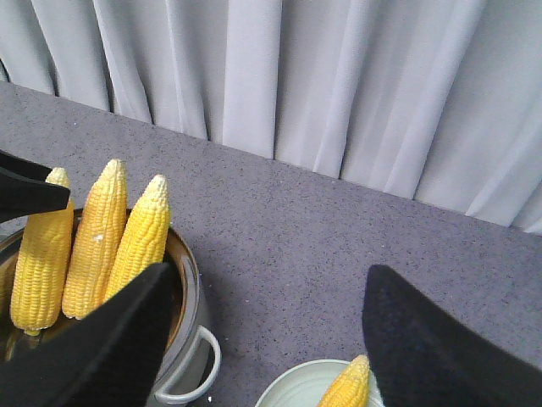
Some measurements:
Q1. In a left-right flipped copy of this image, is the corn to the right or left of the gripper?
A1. right

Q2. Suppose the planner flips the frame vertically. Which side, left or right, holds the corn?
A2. left

